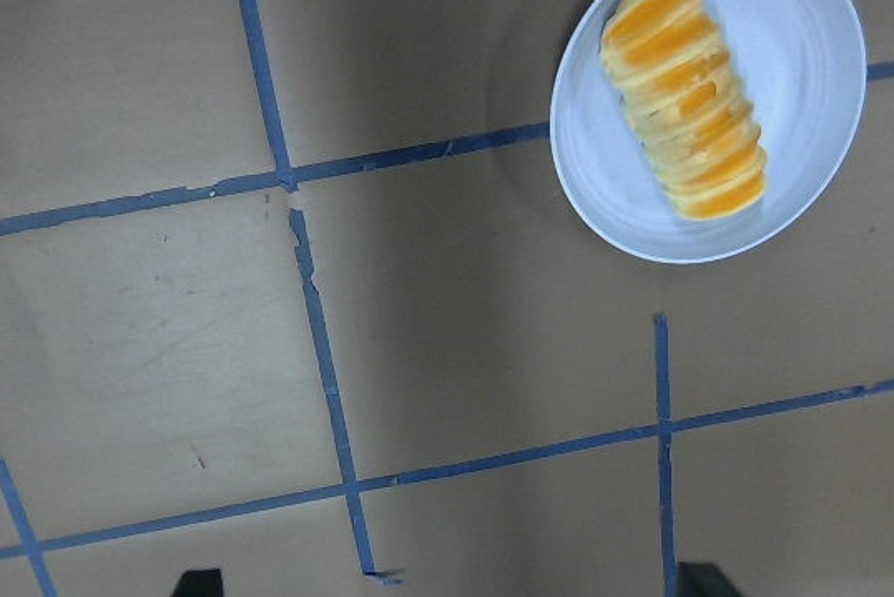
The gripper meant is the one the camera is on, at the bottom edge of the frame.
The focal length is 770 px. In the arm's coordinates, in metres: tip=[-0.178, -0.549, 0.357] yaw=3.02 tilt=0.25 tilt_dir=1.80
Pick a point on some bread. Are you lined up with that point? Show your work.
Bread: at (665, 55)
Where the gripper would land: (355, 213)
Offset right in the image ≈ 0.178 m
Offset up in the image ≈ 0.093 m
Image right, in the arm's axes = (cos(yaw), sin(yaw)) = (cos(3.02), sin(3.02)) = (-0.993, 0.121)
Image up, in the arm's axes = (-sin(yaw), cos(yaw)) = (-0.121, -0.993)
Move = offset right × image right + offset up × image up = 0.178 × (-0.993, 0.121) + 0.093 × (-0.121, -0.993) = (-0.188, -0.071) m
Goal = tip + move = (-0.178, -0.549) + (-0.188, -0.071) = (-0.366, -0.620) m
Distance to move = √((-0.188)² + (-0.071)²) = 0.201 m
Lined up (within 0.02 m)? 0.201 ≥ 0.02, so no
